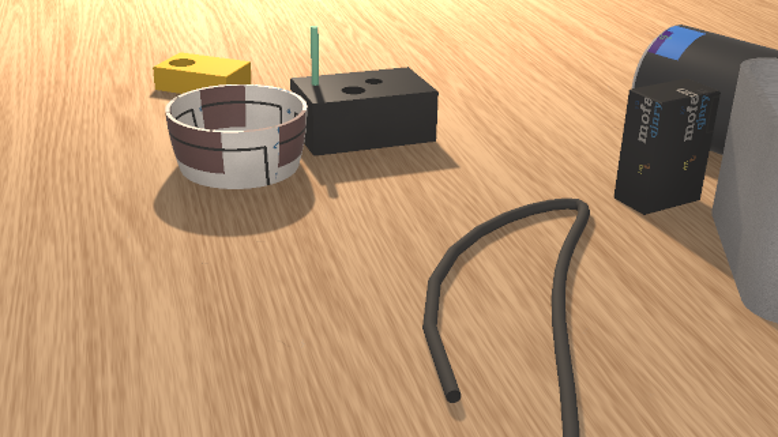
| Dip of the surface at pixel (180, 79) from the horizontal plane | 90 deg |
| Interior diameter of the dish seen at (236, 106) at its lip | 3 inches |
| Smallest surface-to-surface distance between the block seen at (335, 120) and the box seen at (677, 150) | 5 inches |
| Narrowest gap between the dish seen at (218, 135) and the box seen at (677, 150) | 8 inches |
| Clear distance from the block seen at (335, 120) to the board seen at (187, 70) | 3 inches |
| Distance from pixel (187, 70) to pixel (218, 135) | 7 inches |
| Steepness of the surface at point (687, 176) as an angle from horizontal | 90 deg |
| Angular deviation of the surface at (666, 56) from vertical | 41 deg |
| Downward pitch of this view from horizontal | 26 deg |
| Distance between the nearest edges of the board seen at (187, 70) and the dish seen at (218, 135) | 3 inches |
